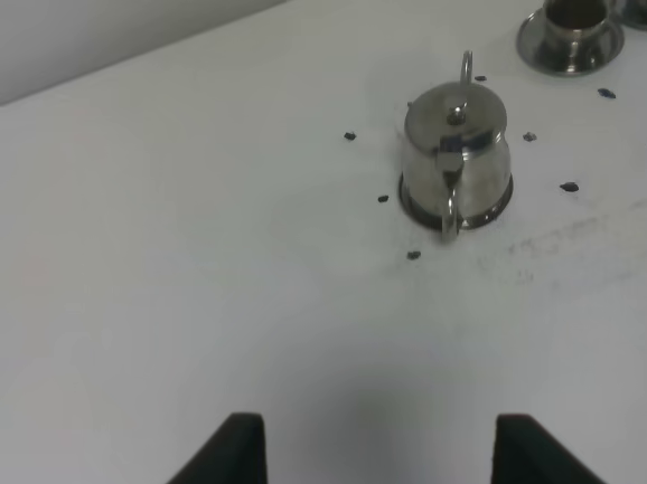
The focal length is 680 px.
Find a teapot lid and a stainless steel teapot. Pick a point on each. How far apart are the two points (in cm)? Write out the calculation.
Teapot lid: pixel (459, 116), depth ≈ 47.9 cm
Stainless steel teapot: pixel (456, 181), depth ≈ 49.1 cm
Gap across the image ≈ 4.4 cm
Depth gap = 49.1 - 47.9 = 1.2 cm
Straight-line distance = √(gap across the image² + depth gap²) = √(4.4² + 1.2²) = 4.6 cm
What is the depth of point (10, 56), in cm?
70.2
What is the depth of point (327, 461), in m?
0.470
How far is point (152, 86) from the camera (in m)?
0.684
